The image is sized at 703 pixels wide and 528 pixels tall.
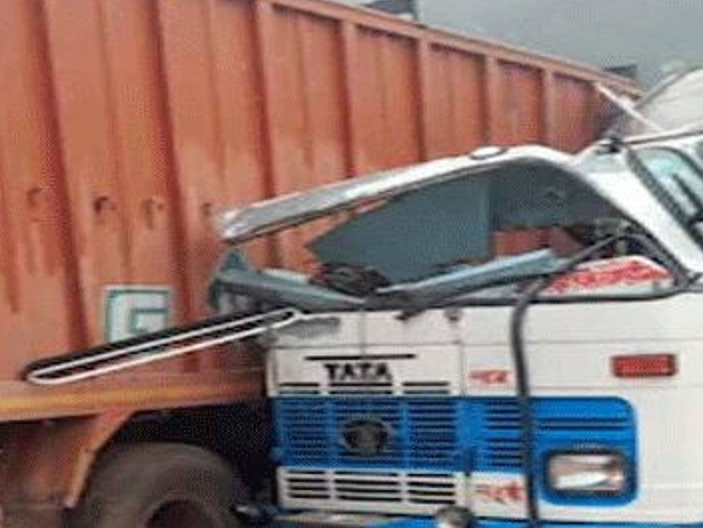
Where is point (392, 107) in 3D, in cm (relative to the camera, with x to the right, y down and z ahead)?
(20, -76, 731)

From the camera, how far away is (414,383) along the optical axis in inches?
222

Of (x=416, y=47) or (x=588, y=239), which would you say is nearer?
(x=588, y=239)

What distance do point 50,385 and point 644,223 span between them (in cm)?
225

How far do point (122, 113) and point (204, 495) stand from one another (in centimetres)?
158

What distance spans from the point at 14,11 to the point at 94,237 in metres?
0.91

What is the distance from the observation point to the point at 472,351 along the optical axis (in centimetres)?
545

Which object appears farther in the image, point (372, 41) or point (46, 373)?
point (372, 41)

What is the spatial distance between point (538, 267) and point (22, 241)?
1919 millimetres

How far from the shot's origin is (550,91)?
8.42 m

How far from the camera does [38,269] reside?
5.70 metres

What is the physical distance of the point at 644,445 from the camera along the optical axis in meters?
5.04

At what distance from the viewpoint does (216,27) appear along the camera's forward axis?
6498mm

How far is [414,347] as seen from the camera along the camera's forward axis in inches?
222

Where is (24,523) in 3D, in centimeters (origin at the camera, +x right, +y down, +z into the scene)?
(-122, 96, 561)

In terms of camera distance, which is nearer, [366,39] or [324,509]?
[324,509]

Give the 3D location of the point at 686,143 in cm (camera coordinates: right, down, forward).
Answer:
(132, -48, 589)

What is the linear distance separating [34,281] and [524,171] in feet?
6.25

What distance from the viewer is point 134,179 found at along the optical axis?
6.13m

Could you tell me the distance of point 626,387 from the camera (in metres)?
5.07

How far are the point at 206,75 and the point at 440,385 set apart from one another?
1.80 m
